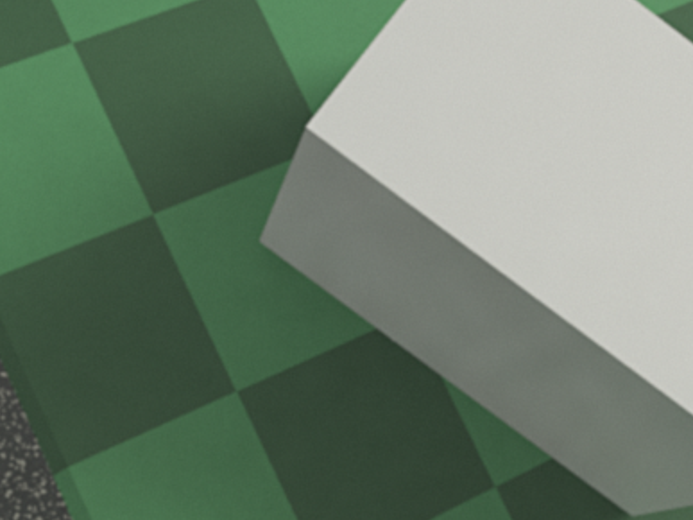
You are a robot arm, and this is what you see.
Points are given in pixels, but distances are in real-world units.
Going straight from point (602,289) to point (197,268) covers six centimetres.
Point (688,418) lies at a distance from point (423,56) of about five centimetres.
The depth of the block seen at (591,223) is thirteen centimetres.
